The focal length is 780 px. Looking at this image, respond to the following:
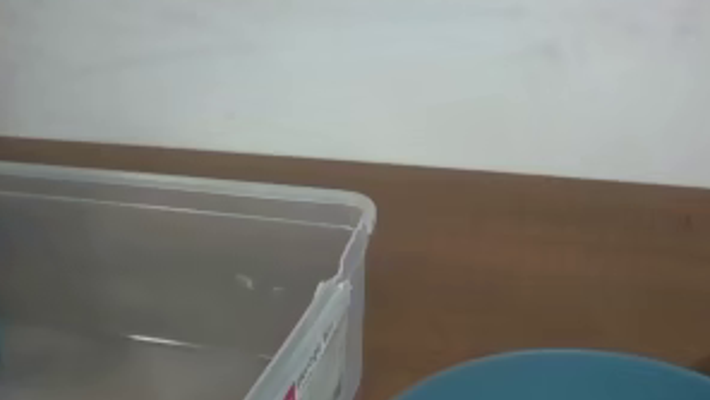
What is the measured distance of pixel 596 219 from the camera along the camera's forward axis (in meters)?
0.55

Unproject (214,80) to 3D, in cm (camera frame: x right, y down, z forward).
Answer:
(-11.9, -10.1, 67.4)

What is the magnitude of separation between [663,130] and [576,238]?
12.0 centimetres

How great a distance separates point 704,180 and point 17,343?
0.49m

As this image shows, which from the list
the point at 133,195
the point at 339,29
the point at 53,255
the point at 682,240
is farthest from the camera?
the point at 339,29

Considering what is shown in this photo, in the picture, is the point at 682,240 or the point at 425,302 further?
the point at 682,240

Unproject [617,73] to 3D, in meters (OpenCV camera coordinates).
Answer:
(0.189, -0.091, 0.575)

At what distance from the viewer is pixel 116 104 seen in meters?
0.71

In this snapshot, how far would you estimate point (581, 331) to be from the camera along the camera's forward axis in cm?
43.1

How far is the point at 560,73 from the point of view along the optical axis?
0.59m

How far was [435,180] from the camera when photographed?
2.048ft

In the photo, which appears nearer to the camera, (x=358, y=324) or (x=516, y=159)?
(x=358, y=324)

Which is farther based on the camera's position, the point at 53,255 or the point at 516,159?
the point at 516,159

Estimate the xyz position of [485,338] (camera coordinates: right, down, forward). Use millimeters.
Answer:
(72, 77, 428)

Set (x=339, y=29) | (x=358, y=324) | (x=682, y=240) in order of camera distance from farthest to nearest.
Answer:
1. (x=339, y=29)
2. (x=682, y=240)
3. (x=358, y=324)

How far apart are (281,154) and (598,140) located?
0.26 metres

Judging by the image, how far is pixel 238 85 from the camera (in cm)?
66.8

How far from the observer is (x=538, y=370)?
0.30 meters

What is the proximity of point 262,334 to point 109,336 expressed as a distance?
0.10 m

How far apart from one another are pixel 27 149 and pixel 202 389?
438 millimetres

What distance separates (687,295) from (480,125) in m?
0.22

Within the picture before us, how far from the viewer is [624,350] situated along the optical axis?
0.41 meters

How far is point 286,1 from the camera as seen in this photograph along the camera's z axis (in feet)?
2.05
